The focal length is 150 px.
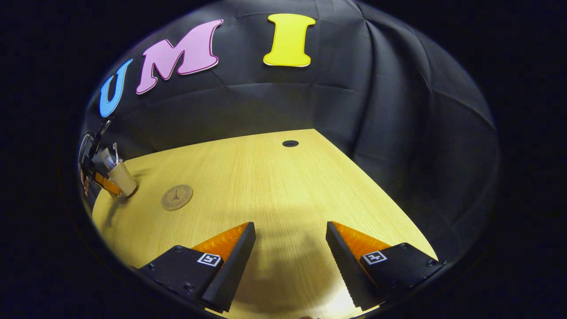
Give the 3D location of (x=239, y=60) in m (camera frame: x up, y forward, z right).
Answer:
(0.386, 0.330, -0.149)

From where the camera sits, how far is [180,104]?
1.221 ft

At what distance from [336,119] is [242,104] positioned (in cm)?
37.4

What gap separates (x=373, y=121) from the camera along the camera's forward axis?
0.45 meters

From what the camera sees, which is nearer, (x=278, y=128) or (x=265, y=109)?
(x=265, y=109)

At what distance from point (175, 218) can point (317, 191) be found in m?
0.29

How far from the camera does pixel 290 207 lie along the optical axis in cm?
23.2

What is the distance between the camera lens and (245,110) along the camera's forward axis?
467mm

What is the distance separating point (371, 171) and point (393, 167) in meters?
0.10

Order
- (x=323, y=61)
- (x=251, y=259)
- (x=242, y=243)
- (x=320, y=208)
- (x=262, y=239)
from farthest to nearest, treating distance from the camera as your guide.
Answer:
(x=323, y=61), (x=320, y=208), (x=262, y=239), (x=251, y=259), (x=242, y=243)

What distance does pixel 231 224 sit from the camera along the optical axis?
7.81 inches

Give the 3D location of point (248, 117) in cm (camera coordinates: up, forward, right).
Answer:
(19.3, 48.8, -13.3)

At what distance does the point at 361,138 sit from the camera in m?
0.52

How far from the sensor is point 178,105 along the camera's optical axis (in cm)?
37.3

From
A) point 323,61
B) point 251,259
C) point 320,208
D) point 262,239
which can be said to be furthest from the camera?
point 323,61

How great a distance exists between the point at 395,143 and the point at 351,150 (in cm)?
21.0

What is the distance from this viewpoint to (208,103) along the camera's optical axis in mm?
410

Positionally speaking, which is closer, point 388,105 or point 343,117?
point 388,105

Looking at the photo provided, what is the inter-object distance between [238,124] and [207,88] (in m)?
0.20

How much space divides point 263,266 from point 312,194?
16.7 cm

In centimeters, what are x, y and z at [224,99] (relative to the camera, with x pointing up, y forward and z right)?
(25.4, 41.7, -21.0)

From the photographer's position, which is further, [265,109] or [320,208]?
[265,109]

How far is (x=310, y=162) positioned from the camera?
1.163 feet
